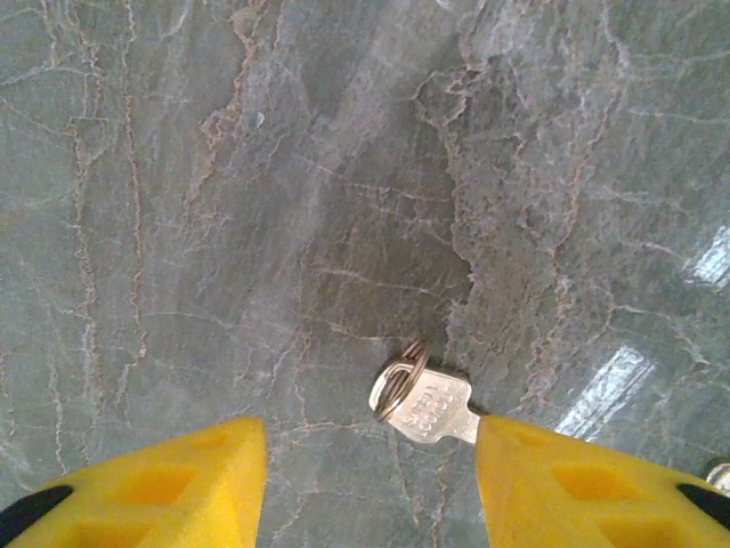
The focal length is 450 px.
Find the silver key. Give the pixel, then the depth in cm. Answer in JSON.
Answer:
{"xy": [428, 404], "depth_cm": 11.5}

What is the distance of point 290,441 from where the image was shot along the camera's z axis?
128 millimetres

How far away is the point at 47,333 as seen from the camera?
13.0cm

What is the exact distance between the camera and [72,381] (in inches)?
5.29

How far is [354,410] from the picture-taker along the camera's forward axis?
0.121 m

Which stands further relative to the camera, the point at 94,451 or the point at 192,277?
the point at 94,451

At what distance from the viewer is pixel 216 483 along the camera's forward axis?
0.216 feet

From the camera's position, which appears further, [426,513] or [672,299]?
[426,513]

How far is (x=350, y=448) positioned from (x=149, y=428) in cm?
6.3

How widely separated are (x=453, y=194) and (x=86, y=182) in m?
0.092

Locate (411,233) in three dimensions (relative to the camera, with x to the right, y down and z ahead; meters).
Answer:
(0.010, -0.008, 0.103)

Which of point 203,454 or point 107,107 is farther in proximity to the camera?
point 107,107

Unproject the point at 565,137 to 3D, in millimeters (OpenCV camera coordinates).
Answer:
(40, -27, 91)

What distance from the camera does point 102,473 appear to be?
0.068 metres

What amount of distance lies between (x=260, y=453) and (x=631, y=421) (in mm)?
88

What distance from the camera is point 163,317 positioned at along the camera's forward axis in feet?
0.398

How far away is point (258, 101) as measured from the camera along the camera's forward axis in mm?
99
